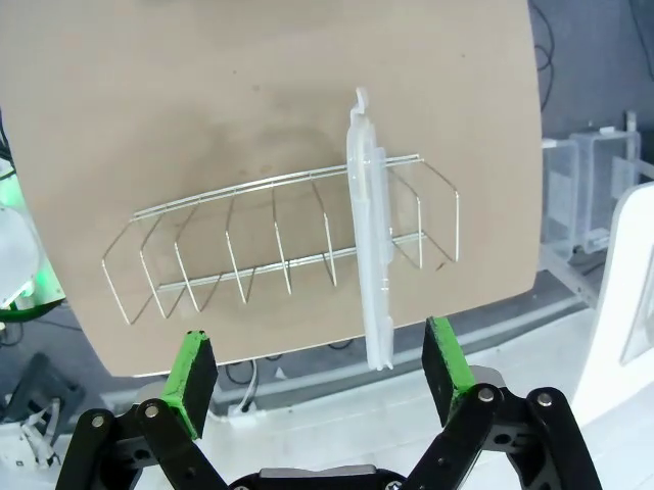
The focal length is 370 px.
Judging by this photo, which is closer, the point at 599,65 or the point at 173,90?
the point at 173,90

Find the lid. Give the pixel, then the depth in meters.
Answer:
[371,254], 0.245 meters

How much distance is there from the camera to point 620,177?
54.22 inches

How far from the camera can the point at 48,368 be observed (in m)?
1.51

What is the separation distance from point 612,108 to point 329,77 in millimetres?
1669

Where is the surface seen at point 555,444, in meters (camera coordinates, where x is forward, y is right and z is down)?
(0.071, 0.056, 0.048)

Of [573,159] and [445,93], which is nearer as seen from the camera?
[445,93]

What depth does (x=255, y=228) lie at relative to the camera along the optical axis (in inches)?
14.75

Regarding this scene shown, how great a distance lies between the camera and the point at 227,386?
165.3 cm

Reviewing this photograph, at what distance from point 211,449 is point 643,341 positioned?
1.64 meters

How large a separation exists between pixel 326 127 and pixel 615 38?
172.9 centimetres

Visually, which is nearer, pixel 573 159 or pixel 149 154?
pixel 149 154

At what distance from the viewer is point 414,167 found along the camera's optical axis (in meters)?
0.36

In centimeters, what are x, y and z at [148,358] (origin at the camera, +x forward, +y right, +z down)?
(42.4, -23.4, 13.8)

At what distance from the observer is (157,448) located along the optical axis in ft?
0.25

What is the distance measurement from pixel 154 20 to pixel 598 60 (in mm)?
1718

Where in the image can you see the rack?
(235, 254)

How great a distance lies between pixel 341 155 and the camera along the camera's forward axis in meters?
0.35

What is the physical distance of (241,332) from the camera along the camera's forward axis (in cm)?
42.0
